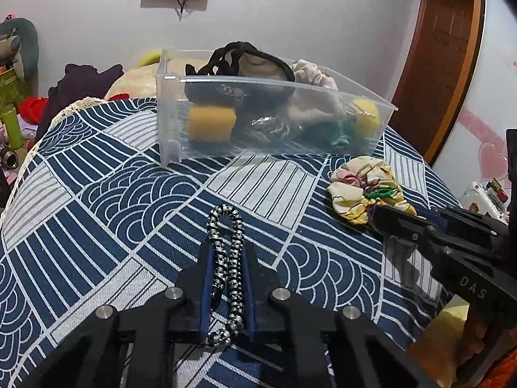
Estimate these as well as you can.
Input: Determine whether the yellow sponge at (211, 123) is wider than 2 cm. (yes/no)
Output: Yes.
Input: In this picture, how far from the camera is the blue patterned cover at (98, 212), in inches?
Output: Approx. 5.5 in.
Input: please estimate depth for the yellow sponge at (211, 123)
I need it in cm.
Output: Approx. 16.9 cm.
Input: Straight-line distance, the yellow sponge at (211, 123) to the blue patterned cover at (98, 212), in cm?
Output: Approx. 10.7 cm.
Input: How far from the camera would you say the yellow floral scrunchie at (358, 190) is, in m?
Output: Approx. 0.151 m.
